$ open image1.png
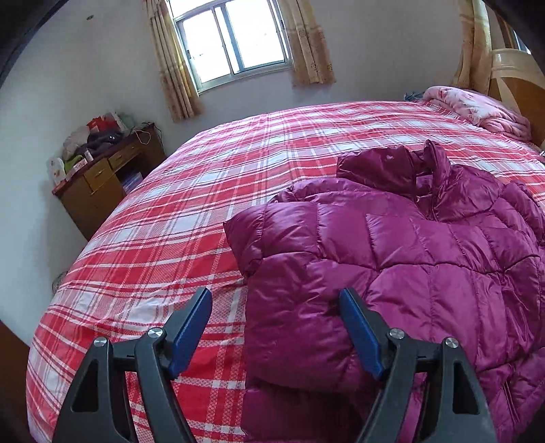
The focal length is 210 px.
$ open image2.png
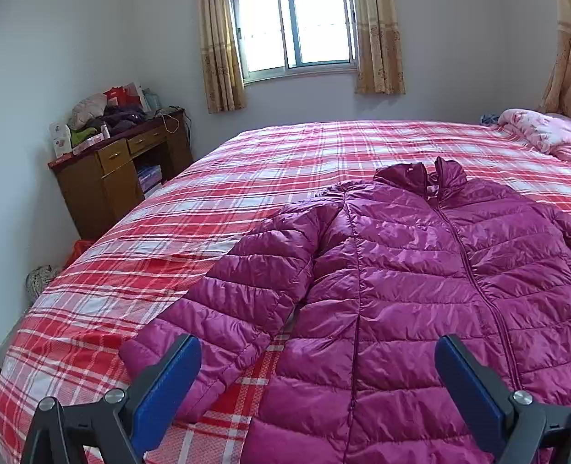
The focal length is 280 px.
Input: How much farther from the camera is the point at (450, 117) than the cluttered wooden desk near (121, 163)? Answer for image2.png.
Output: around 25.0 cm
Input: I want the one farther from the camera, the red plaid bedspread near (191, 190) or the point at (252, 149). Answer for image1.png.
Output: the point at (252, 149)
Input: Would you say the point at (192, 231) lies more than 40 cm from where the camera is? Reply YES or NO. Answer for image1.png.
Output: NO
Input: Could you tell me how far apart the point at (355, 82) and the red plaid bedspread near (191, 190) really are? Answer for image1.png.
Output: around 193.1 cm
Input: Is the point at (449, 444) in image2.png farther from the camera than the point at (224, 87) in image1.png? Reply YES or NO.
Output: NO
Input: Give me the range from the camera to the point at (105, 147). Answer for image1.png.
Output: around 121.3 cm
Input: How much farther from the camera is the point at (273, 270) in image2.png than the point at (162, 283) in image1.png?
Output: 8.9 cm
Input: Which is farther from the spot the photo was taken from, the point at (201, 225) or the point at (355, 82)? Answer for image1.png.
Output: the point at (355, 82)
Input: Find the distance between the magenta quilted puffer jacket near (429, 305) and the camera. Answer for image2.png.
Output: around 25.4 cm
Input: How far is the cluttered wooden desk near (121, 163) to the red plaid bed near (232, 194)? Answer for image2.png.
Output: around 145.3 cm
